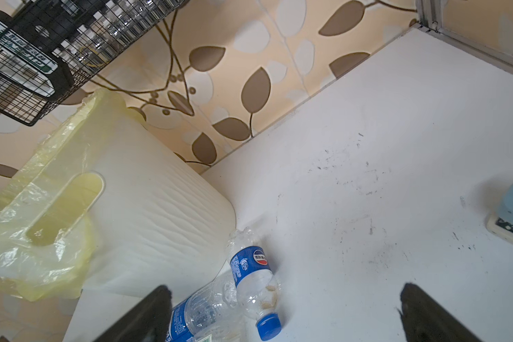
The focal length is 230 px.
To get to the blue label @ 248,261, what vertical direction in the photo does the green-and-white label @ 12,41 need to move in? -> down
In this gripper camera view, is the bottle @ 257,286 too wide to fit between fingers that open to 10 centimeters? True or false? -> false
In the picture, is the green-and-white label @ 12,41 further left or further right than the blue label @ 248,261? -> left
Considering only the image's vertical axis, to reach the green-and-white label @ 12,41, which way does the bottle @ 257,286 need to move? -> up
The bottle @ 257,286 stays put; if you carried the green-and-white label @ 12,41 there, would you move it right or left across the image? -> right
